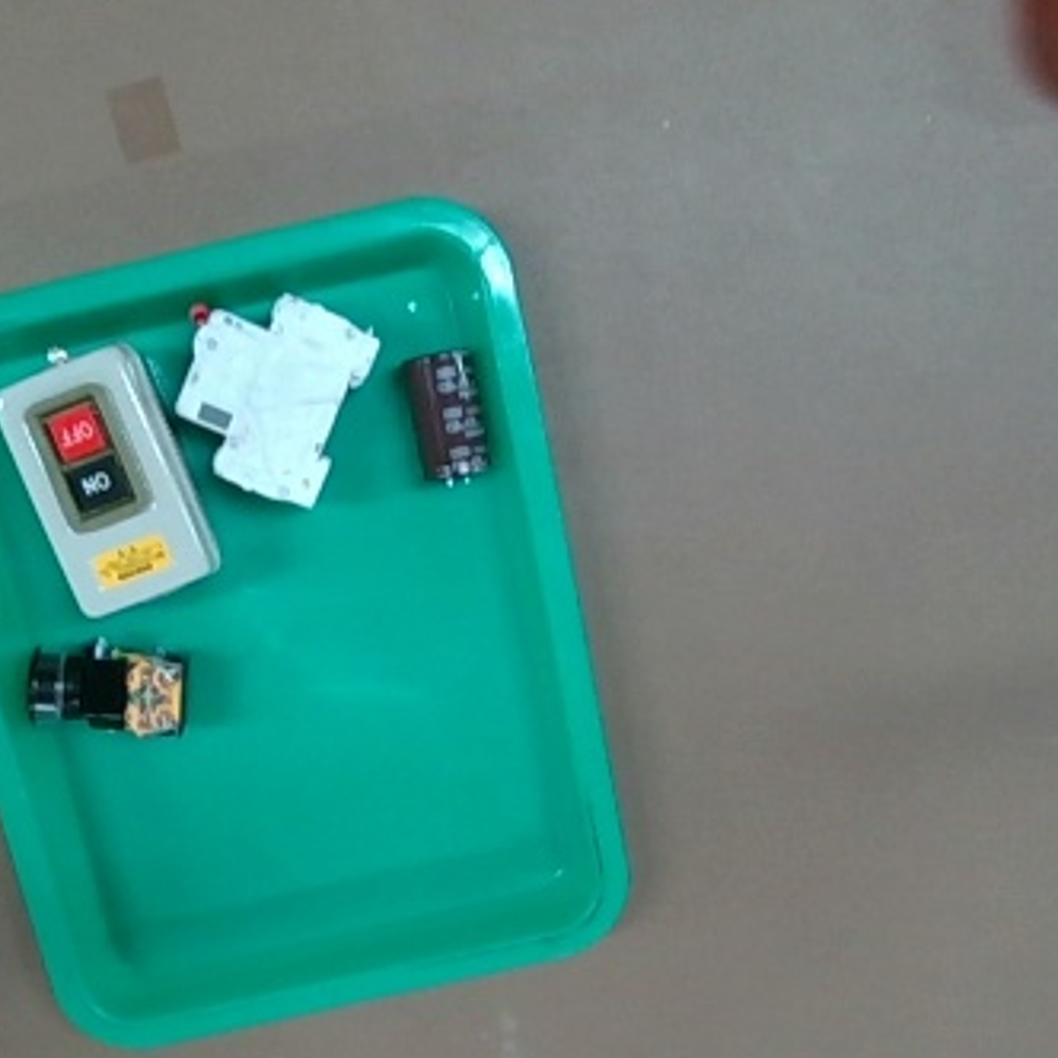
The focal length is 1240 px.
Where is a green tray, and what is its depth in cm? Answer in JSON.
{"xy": [377, 814], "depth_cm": 56.9}
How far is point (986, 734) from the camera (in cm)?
57.1
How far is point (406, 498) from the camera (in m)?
0.534
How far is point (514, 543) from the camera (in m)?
0.535
